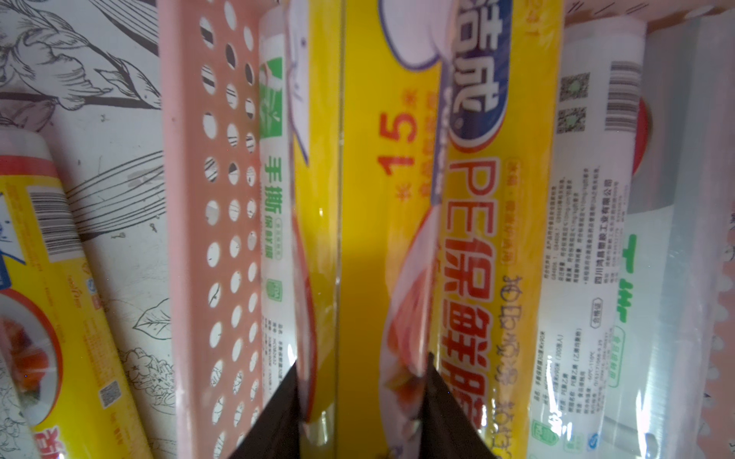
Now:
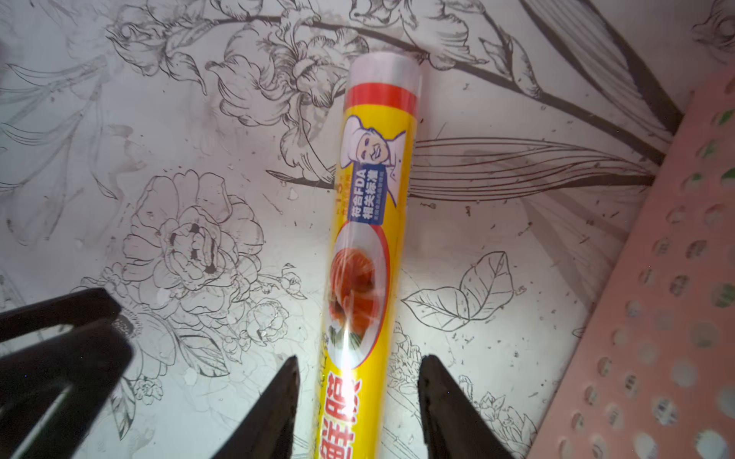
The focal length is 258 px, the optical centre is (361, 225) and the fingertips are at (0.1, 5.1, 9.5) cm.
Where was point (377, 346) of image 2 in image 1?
[66, 391]
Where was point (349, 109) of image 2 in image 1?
out of view
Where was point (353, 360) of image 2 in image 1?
[40, 413]
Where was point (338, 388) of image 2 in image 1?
[43, 442]
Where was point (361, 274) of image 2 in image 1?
[11, 338]
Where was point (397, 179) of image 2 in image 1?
[12, 239]
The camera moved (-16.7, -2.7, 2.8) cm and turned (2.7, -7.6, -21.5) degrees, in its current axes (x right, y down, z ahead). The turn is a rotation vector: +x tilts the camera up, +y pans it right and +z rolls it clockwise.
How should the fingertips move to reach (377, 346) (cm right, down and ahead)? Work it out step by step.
Match in image 1: (66, 391)
Lens distortion: small
Without the rotation = (66, 391) rotated by (-2.7, 7.6, 21.5) degrees = (95, 283)
Parallax in x = 95 − 377 = -282 px
Pixels from centre = 95 − 361 = -266 px
Depth = (focal length × move right − pixels from centre × move ahead) / parallax = (258 × (-16.7) − (-266) × 2.8) / (-282) = (-4308.6 − (-744.8)) / (-282) = -3563.8 / (-282) = 12.6 cm
Right of the camera ≈ 0.8 cm
Down from the camera ≈ 5.5 cm
Offset = (right, down, depth) − fingertips = (0.8, 5.5, 12.6) − (0.1, 5.1, 9.5) = (0.7, 0.4, 3.1) cm
Between the fingers? no
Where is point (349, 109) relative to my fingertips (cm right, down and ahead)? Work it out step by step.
Match in image 1: out of view, so can't triangulate
Depth by eye ≈ 12.8 cm
Right of the camera ≈ -0.6 cm
Down from the camera ≈ -5.4 cm
Offset = (right, down, depth) − fingertips = (-0.6, -5.4, 12.8) − (0.1, 5.1, 9.5) = (-0.7, -10.5, 3.3) cm
Between the fingers? no
